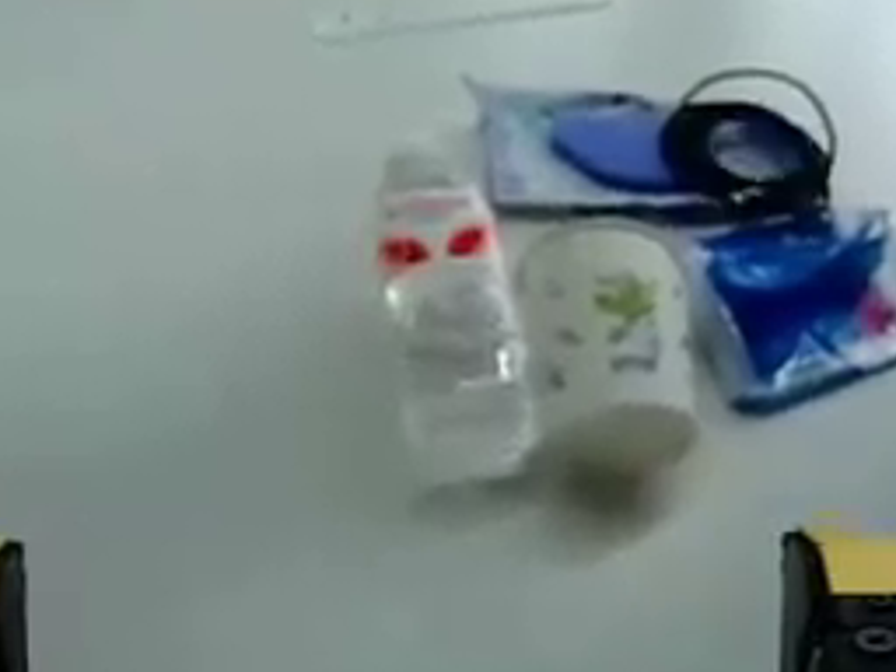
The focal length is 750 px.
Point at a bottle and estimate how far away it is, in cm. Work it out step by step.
Location: (467, 400)
Edges: (394, 321), (516, 303)
Apparent span = sqrt((516 - 394)^2 + (321 - 303)^2) = 123 px
Physical span ≈ 4.5 cm
Depth = focal length * physical span / apparent span = 750 * 4.5 / 123 = 27.4 cm
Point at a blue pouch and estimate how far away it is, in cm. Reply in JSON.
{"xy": [810, 306], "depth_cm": 31.6}
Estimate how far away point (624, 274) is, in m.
0.265
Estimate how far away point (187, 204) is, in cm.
40.1
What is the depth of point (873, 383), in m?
0.293
